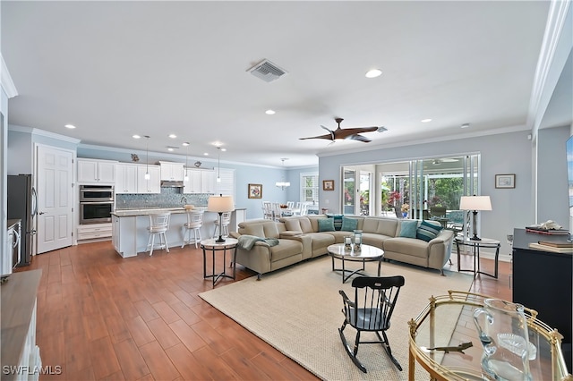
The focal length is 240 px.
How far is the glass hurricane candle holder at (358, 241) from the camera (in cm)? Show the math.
Opposite edges: (357, 229), (358, 251)
Real size ≈ 35.6 cm
Apparent size = √((358 − 357)² + (251 − 229)²) = 22 px
Depth = focal length × real size / apparent size = 240 × 35.6 / 22 = 388.4 cm
